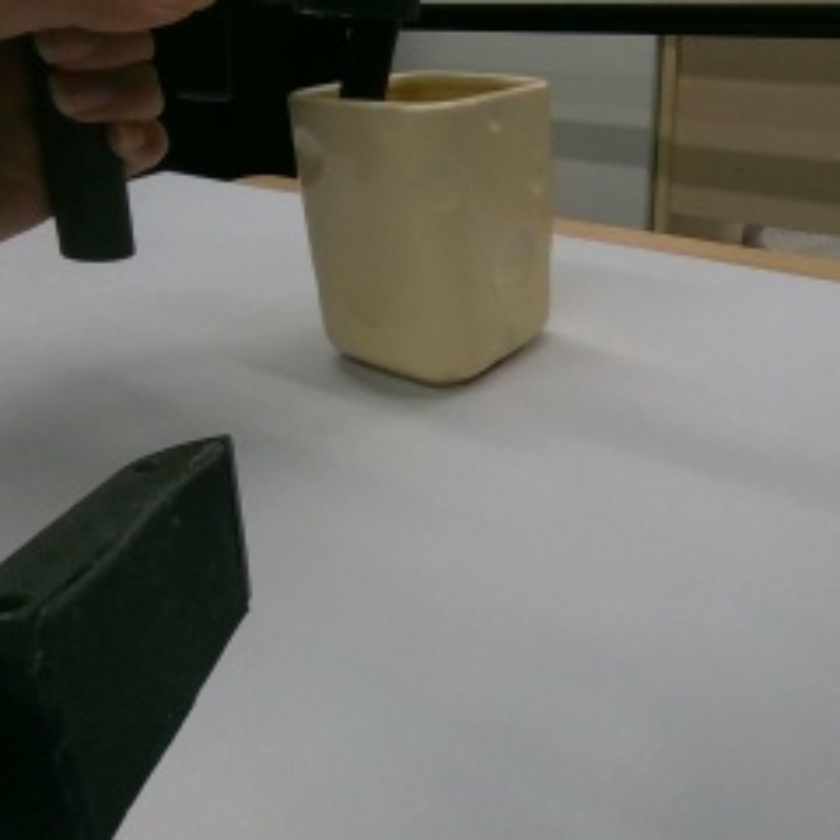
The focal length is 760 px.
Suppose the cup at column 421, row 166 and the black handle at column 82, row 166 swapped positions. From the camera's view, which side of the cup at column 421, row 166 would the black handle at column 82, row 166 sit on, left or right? right
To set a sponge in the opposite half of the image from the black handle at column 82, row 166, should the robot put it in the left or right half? right
